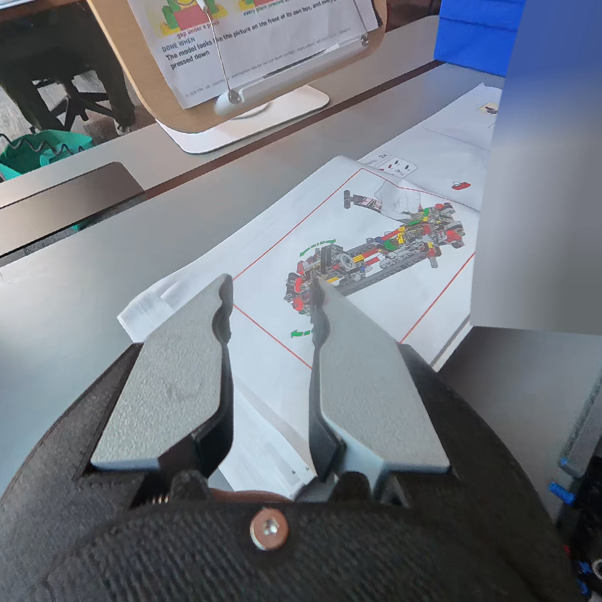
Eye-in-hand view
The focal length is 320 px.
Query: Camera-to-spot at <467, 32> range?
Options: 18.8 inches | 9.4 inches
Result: 18.8 inches
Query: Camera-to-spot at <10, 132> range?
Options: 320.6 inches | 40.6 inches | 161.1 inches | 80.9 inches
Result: 80.9 inches
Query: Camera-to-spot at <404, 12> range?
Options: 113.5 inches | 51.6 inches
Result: 113.5 inches
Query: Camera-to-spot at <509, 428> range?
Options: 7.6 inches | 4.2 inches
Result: 7.6 inches
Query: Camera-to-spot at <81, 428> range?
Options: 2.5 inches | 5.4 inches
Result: 2.5 inches
